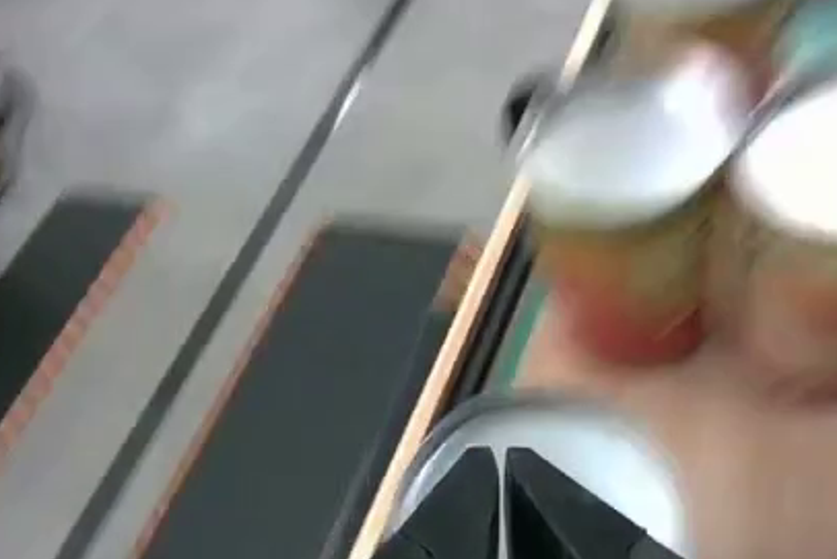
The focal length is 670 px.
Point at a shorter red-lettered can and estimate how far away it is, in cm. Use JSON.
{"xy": [635, 137], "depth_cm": 20.9}
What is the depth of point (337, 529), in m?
1.329
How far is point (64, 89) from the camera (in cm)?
260.2
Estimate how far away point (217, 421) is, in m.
1.541
